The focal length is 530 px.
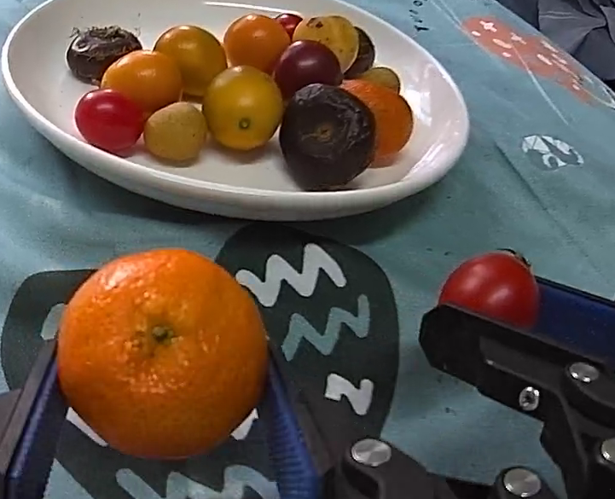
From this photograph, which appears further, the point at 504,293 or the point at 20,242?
the point at 20,242

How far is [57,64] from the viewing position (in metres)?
0.258

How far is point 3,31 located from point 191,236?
22.3 centimetres

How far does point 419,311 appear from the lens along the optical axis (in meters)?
0.212

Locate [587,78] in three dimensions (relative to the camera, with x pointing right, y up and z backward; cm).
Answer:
(30.2, 16.3, -46.9)

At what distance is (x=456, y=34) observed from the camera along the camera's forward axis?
42.1cm

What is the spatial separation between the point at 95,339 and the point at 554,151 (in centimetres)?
29.7

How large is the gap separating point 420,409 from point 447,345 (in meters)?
0.060

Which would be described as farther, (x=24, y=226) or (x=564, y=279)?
(x=564, y=279)

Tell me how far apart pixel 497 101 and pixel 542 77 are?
0.108 metres

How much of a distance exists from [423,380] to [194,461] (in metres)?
0.091

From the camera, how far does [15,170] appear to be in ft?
0.685

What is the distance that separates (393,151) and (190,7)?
0.195m

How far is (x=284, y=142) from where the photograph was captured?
0.234m

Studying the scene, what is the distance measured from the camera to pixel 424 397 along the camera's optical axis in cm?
18.9

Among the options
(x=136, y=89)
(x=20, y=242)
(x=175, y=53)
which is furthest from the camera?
(x=175, y=53)

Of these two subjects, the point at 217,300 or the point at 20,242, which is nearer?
the point at 217,300

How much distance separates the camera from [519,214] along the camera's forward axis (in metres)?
0.279

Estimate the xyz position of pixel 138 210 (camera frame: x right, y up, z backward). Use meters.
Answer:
(-0.069, 0.016, -0.206)

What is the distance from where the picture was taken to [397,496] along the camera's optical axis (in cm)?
7.5

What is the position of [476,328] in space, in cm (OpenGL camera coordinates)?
(4.4, -2.0, -12.8)

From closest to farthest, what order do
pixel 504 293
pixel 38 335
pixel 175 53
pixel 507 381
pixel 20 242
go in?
pixel 507 381 → pixel 504 293 → pixel 38 335 → pixel 20 242 → pixel 175 53

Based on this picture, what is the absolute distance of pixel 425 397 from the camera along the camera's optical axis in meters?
0.189
